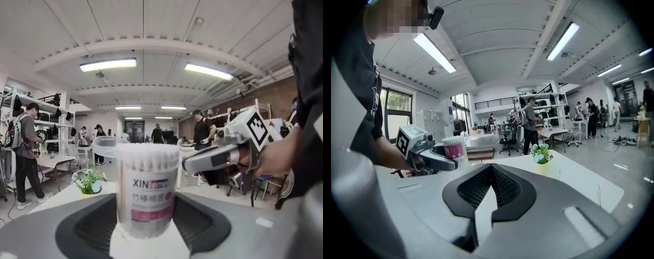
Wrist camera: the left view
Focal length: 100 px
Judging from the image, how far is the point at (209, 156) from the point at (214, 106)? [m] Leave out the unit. 5.10
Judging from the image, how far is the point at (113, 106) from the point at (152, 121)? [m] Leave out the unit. 2.11
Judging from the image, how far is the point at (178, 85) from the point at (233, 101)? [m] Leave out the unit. 2.03
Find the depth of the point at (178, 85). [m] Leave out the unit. 3.62
